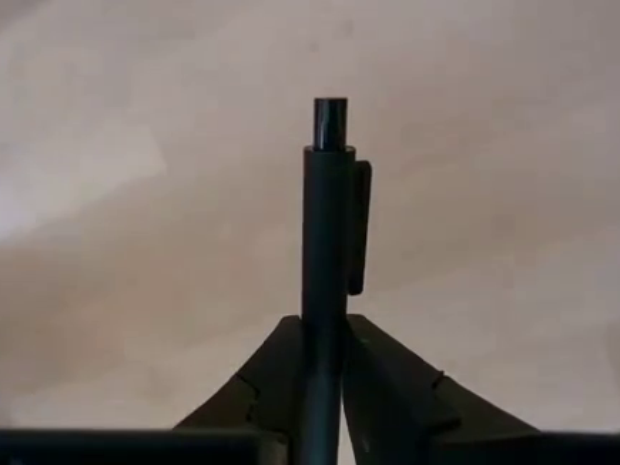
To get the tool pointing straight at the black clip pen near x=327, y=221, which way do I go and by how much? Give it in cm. 0.1 to the right / 3.1 up
